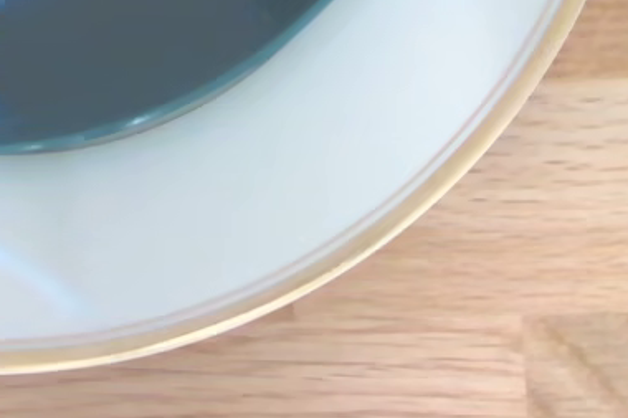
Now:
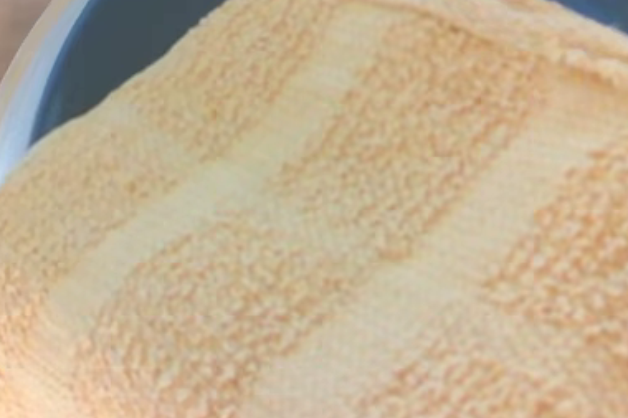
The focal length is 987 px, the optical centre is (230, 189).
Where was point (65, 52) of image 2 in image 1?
out of view
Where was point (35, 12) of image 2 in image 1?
out of view
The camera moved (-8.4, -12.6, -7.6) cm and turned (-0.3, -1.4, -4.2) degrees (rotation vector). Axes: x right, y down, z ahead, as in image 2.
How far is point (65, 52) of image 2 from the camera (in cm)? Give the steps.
Same point in image 1: out of view, so can't triangulate
Depth ≈ 28.7 cm
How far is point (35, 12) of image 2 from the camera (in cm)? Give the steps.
Same point in image 1: out of view, so can't triangulate
Depth ≈ 30.4 cm
